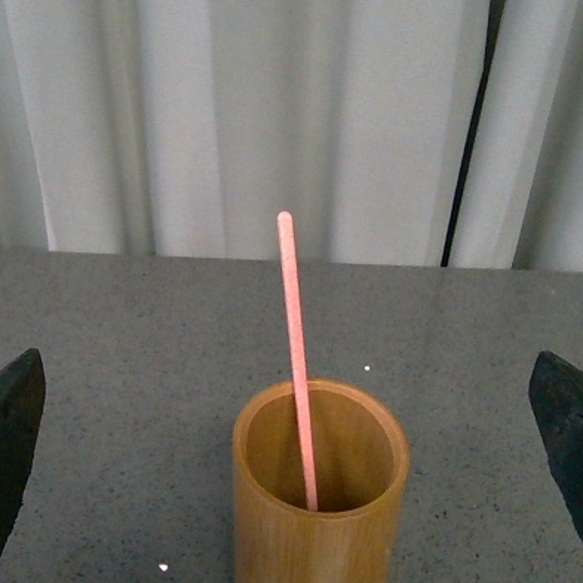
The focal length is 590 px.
**In a straight line, how far is the holder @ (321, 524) from the fingertips? [inches] Leave out the unit.**
7.0

